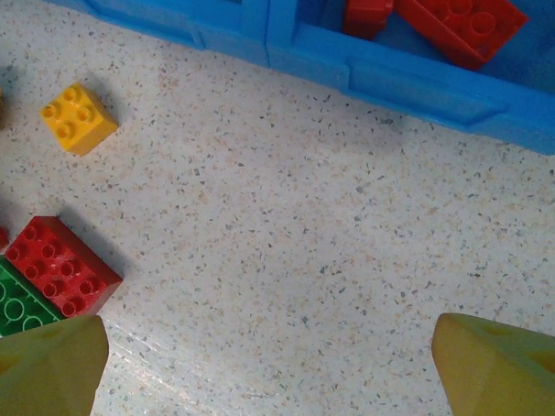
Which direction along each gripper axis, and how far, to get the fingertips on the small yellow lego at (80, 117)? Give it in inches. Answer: left: 4.4 in / up: 0.9 in / forward: 5.7 in
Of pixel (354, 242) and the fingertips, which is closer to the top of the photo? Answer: pixel (354, 242)
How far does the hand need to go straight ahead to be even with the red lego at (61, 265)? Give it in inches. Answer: 4.0 in
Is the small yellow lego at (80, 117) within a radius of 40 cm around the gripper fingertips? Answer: yes
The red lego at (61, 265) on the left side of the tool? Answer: yes
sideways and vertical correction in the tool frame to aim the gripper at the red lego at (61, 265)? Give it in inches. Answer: left: 4.7 in / down: 2.1 in
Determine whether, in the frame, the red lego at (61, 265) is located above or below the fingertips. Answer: above
